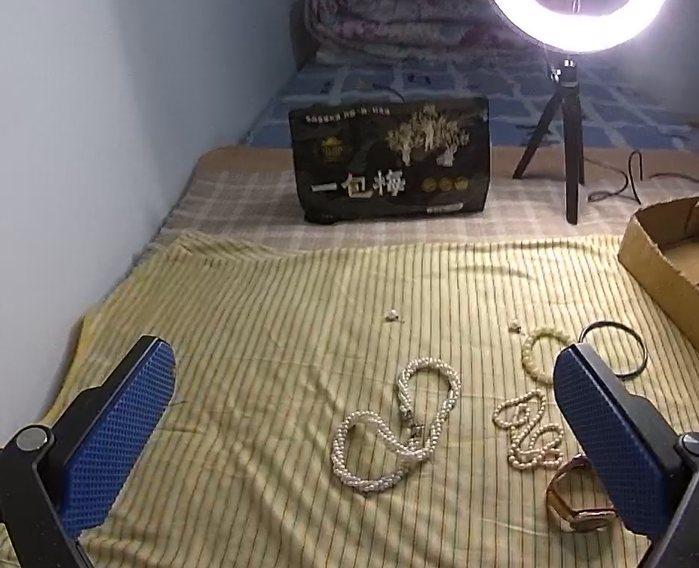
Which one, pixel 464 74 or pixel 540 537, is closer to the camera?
pixel 540 537

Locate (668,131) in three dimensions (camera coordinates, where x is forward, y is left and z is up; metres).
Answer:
(0.775, -0.693, 0.302)

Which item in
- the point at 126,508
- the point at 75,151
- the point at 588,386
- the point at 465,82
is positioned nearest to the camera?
the point at 588,386

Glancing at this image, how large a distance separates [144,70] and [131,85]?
0.123 feet

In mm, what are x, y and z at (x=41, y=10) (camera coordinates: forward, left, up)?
(302, 297, 243)

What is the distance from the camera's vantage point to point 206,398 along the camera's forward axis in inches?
14.73

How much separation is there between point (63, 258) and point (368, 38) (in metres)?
1.04

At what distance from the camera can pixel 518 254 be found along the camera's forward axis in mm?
492

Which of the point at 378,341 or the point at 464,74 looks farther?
the point at 464,74

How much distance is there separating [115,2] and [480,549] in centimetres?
63.6

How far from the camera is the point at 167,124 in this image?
0.58m

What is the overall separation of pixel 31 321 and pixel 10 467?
0.38 meters

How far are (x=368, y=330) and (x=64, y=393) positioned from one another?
299 mm

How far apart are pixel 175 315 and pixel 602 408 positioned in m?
0.43

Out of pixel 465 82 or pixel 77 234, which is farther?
pixel 465 82

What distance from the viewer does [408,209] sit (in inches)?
21.91

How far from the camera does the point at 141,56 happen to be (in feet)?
1.61

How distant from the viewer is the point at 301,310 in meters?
0.45

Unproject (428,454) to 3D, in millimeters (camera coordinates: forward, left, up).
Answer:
(322, -58, -128)

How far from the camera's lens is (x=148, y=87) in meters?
0.52

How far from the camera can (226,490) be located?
310 mm

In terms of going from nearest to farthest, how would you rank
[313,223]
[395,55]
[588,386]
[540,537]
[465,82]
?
[588,386]
[540,537]
[313,223]
[465,82]
[395,55]

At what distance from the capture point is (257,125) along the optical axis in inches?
35.43
